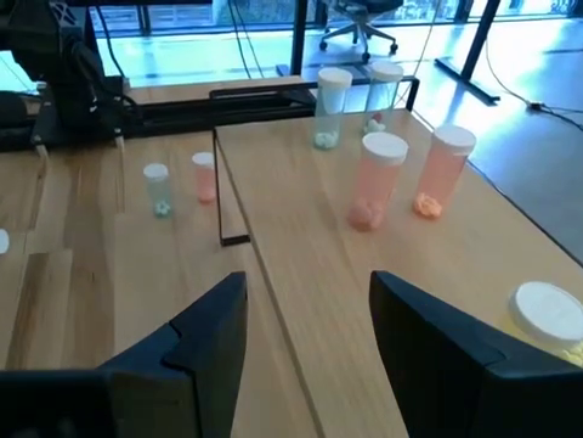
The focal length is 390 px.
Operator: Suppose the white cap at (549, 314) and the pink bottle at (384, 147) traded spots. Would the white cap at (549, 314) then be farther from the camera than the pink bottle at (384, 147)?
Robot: Yes.
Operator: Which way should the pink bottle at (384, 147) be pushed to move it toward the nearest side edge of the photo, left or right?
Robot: Right.
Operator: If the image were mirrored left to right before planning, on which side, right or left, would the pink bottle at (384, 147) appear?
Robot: Left.
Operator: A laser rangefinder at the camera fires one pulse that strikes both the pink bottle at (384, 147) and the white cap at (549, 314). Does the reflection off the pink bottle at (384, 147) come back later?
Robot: Yes.
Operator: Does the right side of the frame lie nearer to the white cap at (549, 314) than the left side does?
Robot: Yes.
